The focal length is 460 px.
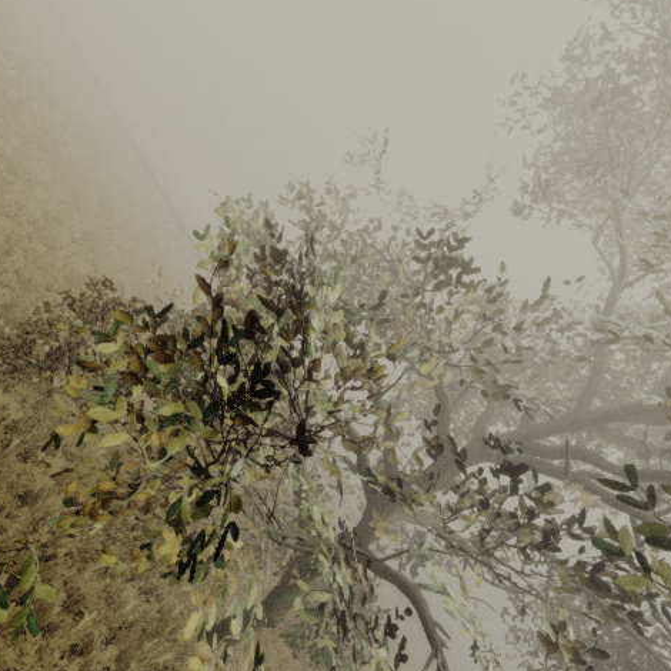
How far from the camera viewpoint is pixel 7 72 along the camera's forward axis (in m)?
15.1

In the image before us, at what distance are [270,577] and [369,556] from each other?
891 centimetres

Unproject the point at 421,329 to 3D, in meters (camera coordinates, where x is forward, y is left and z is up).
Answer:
(9.98, -1.79, 0.19)

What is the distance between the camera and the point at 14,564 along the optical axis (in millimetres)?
6255

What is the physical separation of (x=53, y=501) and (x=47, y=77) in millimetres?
22310

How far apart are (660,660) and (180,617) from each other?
7.65 m

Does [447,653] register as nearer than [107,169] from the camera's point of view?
No

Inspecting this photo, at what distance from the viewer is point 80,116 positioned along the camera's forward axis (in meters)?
21.7

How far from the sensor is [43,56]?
2120cm

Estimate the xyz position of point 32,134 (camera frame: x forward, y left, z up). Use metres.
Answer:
(13.40, 9.75, 6.46)

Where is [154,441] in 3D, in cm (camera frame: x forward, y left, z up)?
(380, 153, -87)

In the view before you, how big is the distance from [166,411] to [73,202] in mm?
15121

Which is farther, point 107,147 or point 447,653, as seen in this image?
point 447,653

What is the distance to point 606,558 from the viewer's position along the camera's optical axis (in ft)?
17.0

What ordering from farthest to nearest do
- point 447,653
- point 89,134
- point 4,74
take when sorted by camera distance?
1. point 447,653
2. point 89,134
3. point 4,74

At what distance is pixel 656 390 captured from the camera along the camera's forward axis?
9024 millimetres

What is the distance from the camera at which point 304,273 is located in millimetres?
5293

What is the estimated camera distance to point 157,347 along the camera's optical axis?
11.9 ft

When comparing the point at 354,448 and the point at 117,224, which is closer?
the point at 354,448

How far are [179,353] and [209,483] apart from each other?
1046 millimetres

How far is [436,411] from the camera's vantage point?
557cm

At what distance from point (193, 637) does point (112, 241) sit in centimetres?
1344

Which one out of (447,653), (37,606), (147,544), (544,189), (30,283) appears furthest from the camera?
(447,653)
